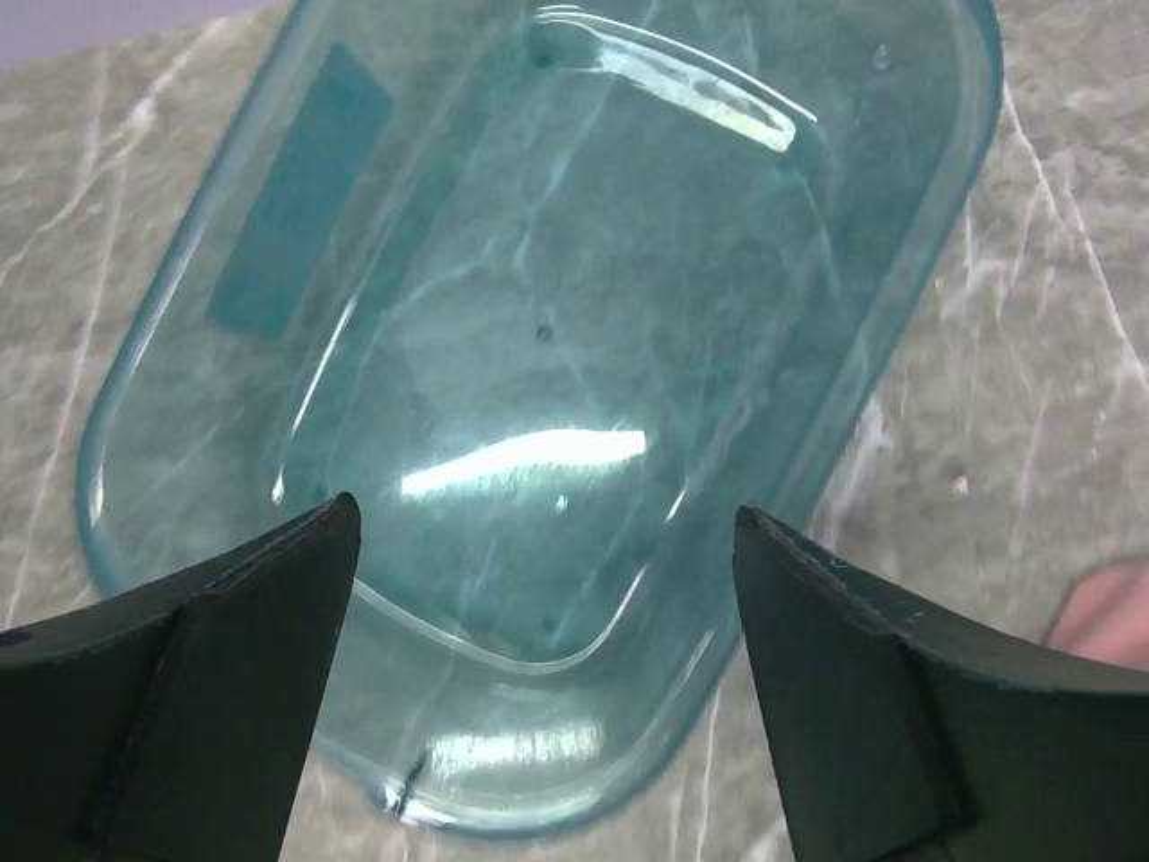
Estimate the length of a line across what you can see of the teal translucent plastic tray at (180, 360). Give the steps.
Actual span ≈ 28.4 cm
Edges: (211, 167), (827, 476)
Span in the image = √((827 - 211)² + (476 - 167)²) = 689 px
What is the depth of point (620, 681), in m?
0.319
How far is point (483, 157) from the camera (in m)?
0.340
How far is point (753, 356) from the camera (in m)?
0.320
